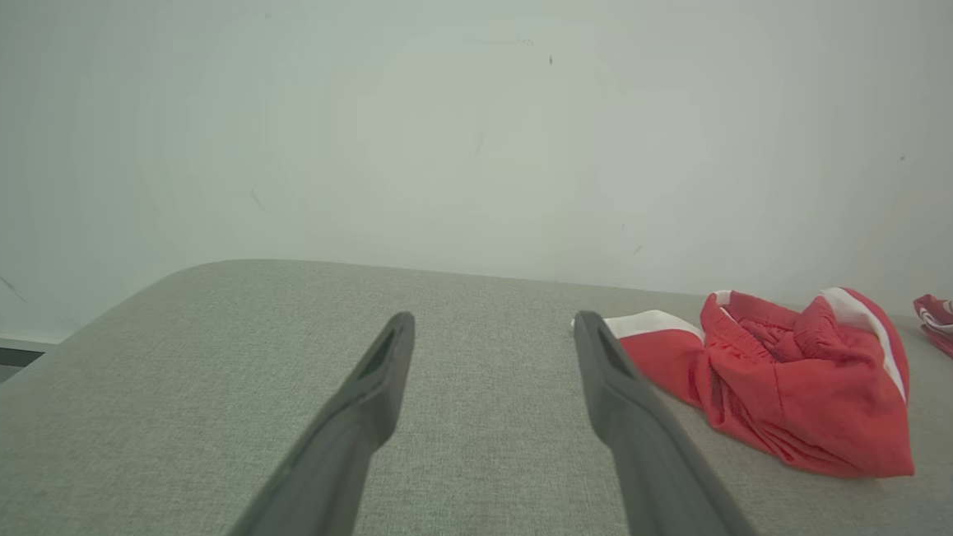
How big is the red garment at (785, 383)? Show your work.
Actual size ≈ 16.2 cm
Edge pixels: (661, 387), (908, 381)
Size in the image = sqrt((908 - 661)^2 + (387 - 381)^2) = 247 px
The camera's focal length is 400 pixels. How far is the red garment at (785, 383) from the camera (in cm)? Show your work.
Distance = focal length * actual size / size in the image = 400 * 16.2 / 247 = 26.2 cm
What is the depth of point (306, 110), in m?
0.535
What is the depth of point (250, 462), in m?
0.218
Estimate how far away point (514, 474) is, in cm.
22.9
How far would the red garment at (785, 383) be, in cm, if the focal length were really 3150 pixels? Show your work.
Distance = focal length * actual size / size in the image = 3150 * 16.2 / 247 = 206.6 cm
